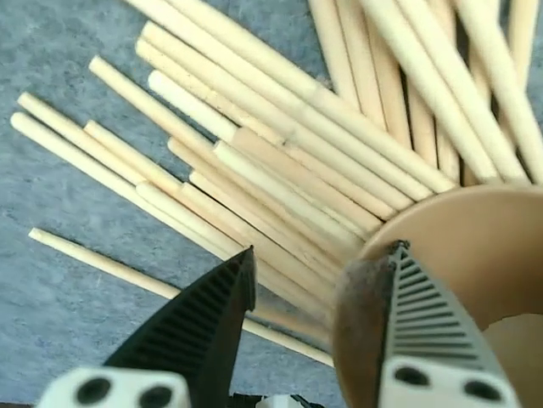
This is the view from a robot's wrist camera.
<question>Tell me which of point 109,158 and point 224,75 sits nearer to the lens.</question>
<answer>point 224,75</answer>
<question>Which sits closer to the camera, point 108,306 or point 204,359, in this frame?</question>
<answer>point 204,359</answer>
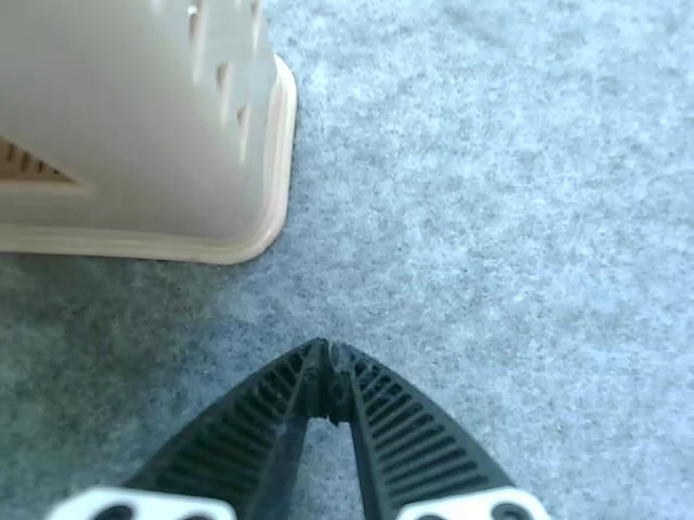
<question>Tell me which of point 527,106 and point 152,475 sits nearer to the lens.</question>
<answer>point 152,475</answer>
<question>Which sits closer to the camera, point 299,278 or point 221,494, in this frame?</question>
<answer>point 221,494</answer>
